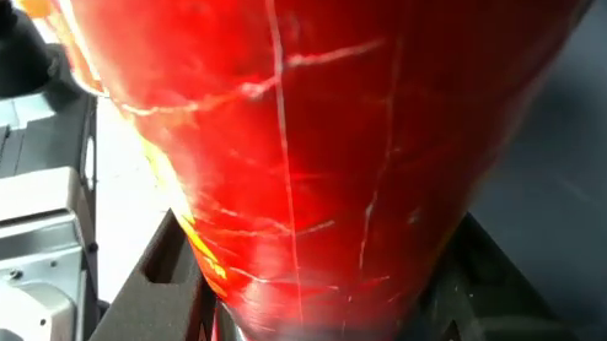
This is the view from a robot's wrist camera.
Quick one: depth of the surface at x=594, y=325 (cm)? 18.2 centimeters
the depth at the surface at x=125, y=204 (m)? 0.410 meters
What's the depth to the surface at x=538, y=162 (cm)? 23.5 centimeters
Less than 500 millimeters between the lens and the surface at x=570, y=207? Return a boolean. true
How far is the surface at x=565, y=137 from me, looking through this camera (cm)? 24.3 centimeters
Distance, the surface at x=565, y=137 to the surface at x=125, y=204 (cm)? 38.2 centimeters
